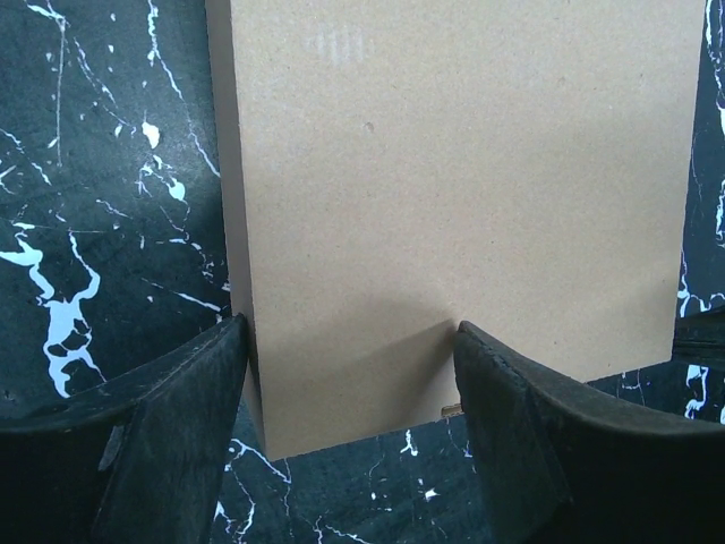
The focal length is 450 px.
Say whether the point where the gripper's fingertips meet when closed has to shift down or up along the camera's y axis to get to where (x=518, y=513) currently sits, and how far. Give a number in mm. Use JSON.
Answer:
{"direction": "down", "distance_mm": 30}

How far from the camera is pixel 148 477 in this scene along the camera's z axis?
0.078 metres

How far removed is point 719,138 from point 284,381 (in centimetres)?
31.3

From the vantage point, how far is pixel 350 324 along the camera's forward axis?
13.6cm

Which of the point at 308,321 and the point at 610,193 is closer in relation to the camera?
the point at 308,321

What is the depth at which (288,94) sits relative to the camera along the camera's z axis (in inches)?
4.73

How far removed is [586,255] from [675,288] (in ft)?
0.183

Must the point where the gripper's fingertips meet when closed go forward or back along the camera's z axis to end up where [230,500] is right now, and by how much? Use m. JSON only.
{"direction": "forward", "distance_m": 0.047}

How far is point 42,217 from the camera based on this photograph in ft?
0.508

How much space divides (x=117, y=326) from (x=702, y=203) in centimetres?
33.9

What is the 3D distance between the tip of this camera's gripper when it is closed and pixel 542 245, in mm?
76

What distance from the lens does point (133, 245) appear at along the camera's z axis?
167 millimetres

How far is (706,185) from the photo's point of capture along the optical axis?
27.9 centimetres

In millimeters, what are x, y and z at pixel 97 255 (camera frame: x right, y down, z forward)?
(-95, -7, 163)

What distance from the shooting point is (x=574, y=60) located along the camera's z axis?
0.496 feet

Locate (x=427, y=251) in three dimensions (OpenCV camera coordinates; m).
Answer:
(0.023, -0.008, 0.142)

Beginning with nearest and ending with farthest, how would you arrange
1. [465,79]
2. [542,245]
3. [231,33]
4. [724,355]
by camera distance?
[231,33]
[465,79]
[542,245]
[724,355]

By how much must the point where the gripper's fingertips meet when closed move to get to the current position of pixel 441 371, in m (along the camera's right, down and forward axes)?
(0.031, 0.014, 0.001)

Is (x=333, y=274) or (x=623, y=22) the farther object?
(x=623, y=22)

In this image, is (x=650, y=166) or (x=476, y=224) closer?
(x=476, y=224)

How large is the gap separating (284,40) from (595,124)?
113mm

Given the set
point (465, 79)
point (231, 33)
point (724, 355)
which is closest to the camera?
point (231, 33)

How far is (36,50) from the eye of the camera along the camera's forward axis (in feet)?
0.483

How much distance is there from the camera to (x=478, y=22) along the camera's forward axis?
13.6 centimetres

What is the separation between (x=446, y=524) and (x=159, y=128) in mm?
242

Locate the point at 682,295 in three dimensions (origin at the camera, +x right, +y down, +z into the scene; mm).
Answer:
(215, 13, 287)

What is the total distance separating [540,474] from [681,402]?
0.302m
